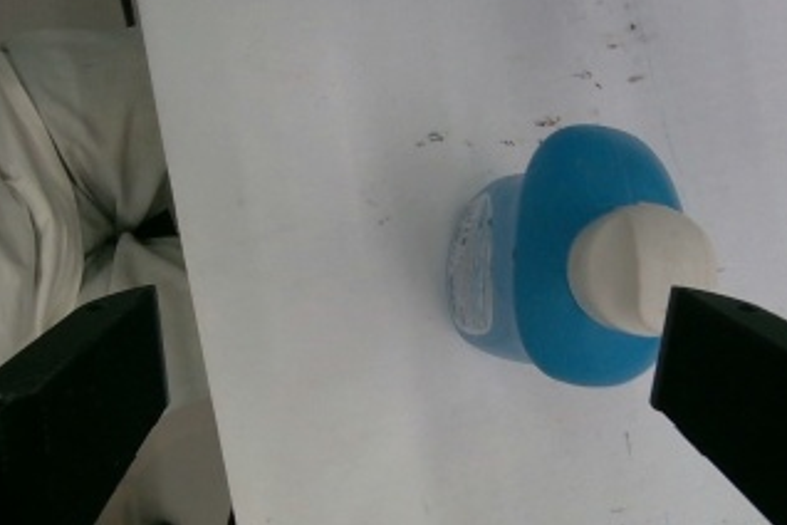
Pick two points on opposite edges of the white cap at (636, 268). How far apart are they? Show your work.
Actual size ≈ 3.2 cm
Edge pixels: (585, 311), (692, 223)
Size in the image = √((692 − 585)² + (311 − 223)²) = 139 px
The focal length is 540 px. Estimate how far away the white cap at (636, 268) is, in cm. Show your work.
Distance = focal length × actual size ÷ size in the image = 540 × 3.2 ÷ 139 = 12.4 cm
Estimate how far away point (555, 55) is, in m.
0.320
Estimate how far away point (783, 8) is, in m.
0.318
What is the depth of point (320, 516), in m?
0.318
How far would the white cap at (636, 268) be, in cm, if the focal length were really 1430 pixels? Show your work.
Distance = focal length × actual size ÷ size in the image = 1430 × 3.2 ÷ 139 = 32.9 cm
